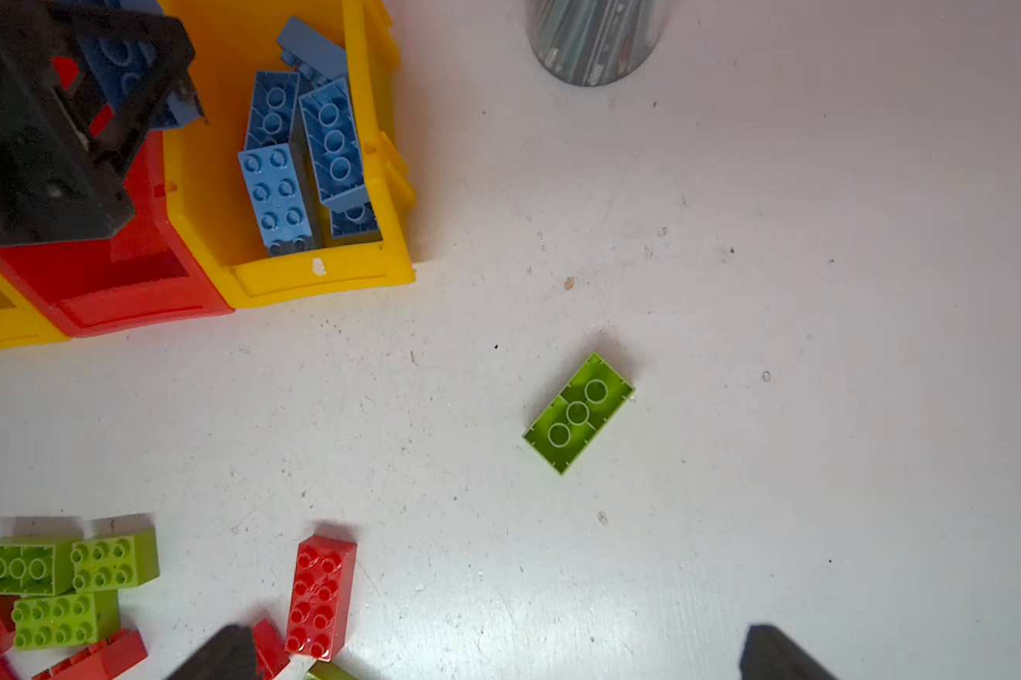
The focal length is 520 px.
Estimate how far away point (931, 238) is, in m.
0.298
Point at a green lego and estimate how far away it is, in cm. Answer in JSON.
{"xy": [77, 619], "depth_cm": 35.2}
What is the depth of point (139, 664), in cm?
36.4
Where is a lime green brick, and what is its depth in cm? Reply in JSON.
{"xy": [113, 561], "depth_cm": 35.0}
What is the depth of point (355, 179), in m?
0.310
